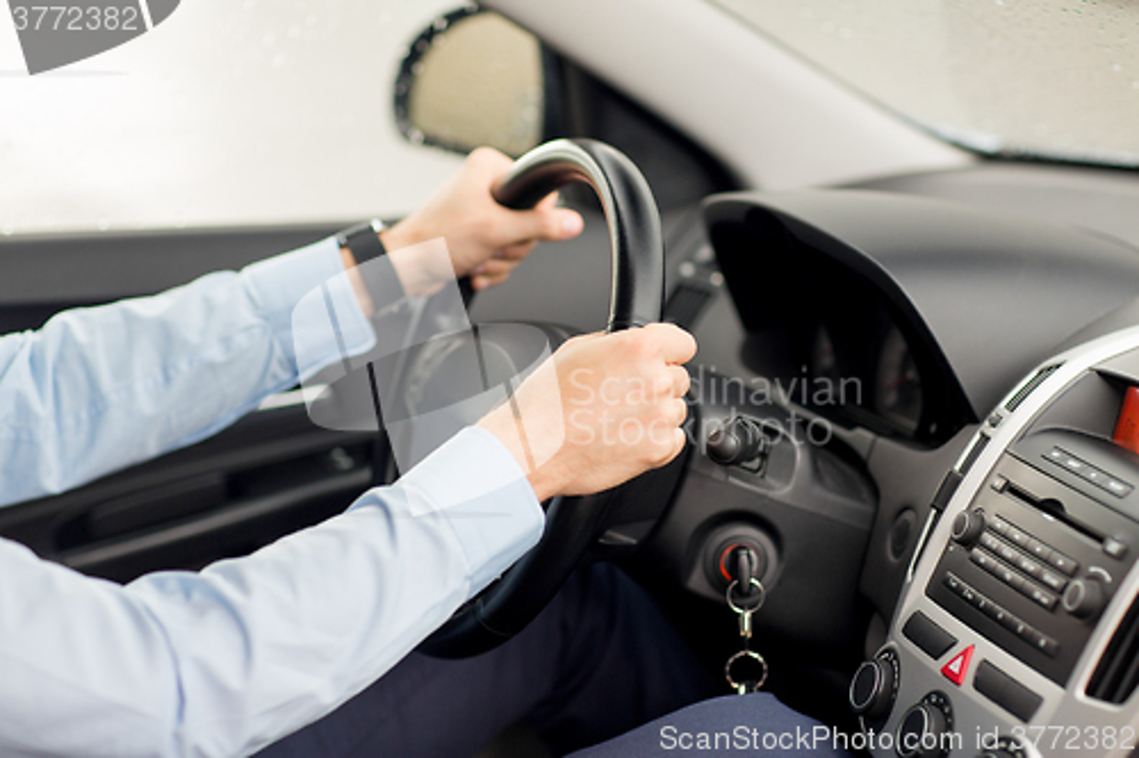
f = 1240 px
Input: depth of the shirt cuff at column 477, row 501
Report lengths in mm.
Output: 807mm
Input: please estimate depth for pixel column 841, row 643
Report lengths in mm.
Output: 1040mm
Input: Tell me the distance between the camera and the side mirror. Report lengths in mm.
Output: 1488mm
Input: What distance separates the steering wheel at column 625, row 312 from the camera (mm)?
Output: 829mm
Input: Find the distance between pixel column 449, row 476 and the camera. Report lengths in mm.
Output: 809mm
Input: What distance separates pixel column 427, row 513 from the camera (mm)?
Output: 801mm
Input: Work out how far the shirt cuff at column 477, row 501 is from the side mirror at column 474, row 85. Report lengths in mm.
Output: 808mm
Input: What is the distance between the camera and pixel column 1071, row 415 (mm)?
Output: 879mm
